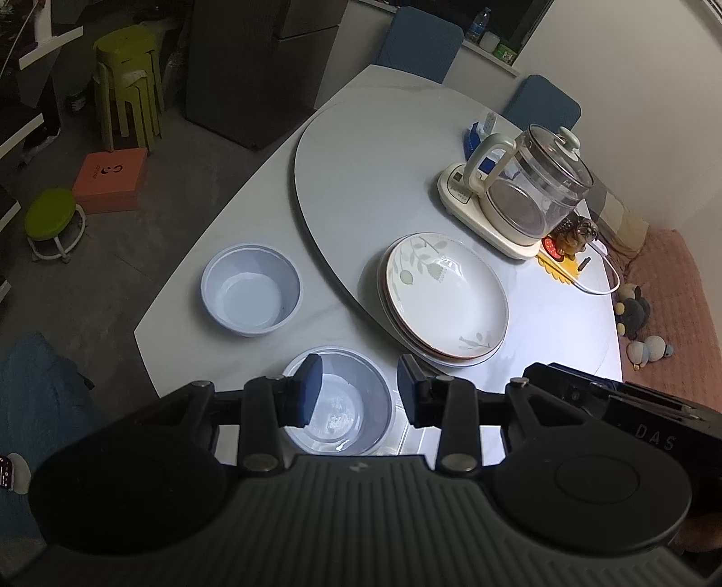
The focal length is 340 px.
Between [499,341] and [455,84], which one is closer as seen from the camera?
[499,341]

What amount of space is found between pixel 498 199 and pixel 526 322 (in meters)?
0.213

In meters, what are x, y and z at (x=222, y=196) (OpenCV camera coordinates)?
(-0.632, -0.402, 1.422)

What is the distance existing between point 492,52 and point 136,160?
1816 millimetres

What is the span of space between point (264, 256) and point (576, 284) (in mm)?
629

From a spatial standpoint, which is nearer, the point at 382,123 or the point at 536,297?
the point at 536,297

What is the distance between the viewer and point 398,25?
1.255 metres

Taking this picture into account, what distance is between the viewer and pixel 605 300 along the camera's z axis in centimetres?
65.7

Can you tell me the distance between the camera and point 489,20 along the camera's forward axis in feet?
4.108

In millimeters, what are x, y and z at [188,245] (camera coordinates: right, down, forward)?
(-698, -158, 1242)

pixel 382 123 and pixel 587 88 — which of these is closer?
pixel 382 123

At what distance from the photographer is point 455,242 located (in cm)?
47.6

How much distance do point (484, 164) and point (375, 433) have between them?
2.076 feet

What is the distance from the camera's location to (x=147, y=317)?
1.145ft

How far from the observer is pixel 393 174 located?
0.603 meters

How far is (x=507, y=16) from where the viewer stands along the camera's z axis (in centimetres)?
119.7

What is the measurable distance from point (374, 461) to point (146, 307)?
50.08 inches

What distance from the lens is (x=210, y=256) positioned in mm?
420

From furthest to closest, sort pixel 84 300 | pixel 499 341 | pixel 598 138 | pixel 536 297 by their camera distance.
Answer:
pixel 598 138
pixel 84 300
pixel 536 297
pixel 499 341

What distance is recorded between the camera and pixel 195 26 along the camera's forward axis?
1.126 m

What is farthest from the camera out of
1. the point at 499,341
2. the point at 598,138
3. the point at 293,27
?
the point at 598,138

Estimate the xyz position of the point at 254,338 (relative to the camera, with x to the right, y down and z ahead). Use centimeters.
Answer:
(-12.6, 6.4, 38.4)

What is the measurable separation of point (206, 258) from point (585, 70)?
188.6 cm
